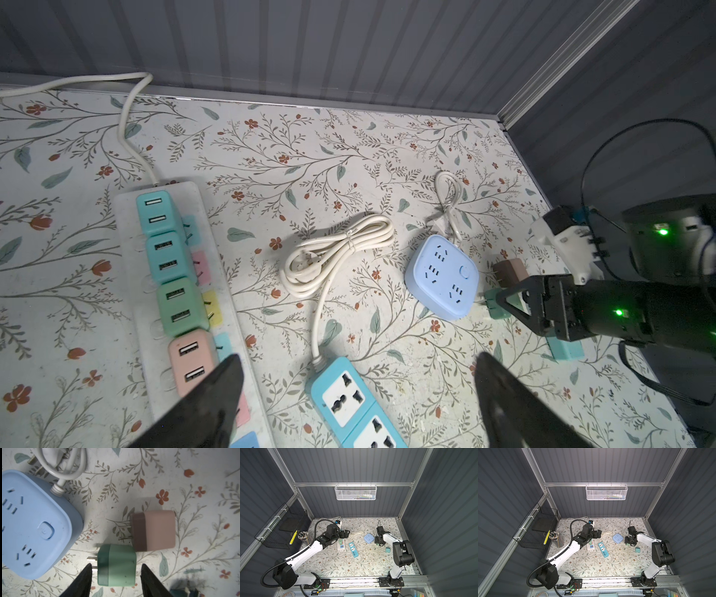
L/R of the white strip at pixel <227, 306> w.r.t. gripper ... Left
the white strip at pixel <227, 306> forward separation from the fingertips along the approach axis ... 132 mm
